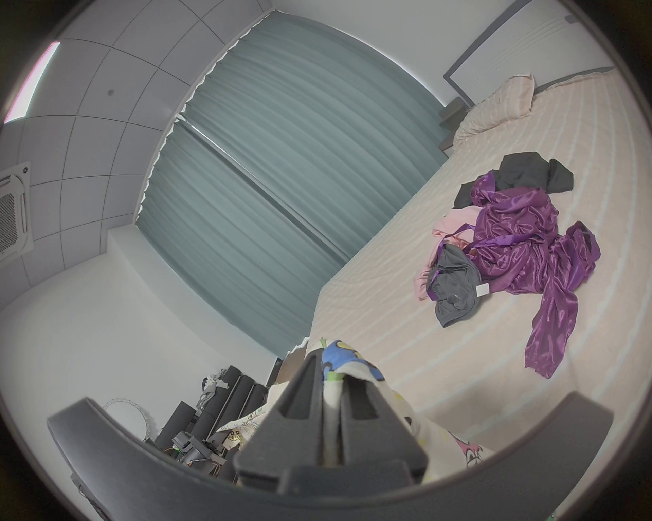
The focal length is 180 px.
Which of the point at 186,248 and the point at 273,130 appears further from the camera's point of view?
the point at 186,248

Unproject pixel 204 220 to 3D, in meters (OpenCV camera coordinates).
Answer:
(-1.312, -0.437, 1.647)

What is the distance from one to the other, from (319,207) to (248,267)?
3.198ft

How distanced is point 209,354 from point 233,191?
1.820 m

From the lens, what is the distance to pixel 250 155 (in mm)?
1399

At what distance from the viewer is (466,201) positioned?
1.250 feet

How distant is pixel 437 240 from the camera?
423 millimetres

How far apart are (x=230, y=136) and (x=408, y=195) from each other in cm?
176.6

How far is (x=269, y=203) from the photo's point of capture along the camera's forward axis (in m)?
1.544

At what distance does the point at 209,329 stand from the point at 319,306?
5.070ft

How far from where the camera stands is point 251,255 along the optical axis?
1739mm

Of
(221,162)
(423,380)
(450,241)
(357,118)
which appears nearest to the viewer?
(423,380)

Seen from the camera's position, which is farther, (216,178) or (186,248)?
(186,248)

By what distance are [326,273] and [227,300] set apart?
1272 mm

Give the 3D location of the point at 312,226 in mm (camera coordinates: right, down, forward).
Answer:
(-117, -307, 1543)

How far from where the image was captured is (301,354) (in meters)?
1.880

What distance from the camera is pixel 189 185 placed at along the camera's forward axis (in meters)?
1.526

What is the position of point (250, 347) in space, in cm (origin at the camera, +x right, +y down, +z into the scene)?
(-95.7, 110.3, 199.2)

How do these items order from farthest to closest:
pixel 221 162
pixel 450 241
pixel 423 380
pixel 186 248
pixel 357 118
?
pixel 186 248 → pixel 221 162 → pixel 357 118 → pixel 450 241 → pixel 423 380

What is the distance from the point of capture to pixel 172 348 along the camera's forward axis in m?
1.522

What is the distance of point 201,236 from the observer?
171.0 cm

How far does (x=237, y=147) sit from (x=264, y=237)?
3.044 feet

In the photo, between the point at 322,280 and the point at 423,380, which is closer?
the point at 423,380
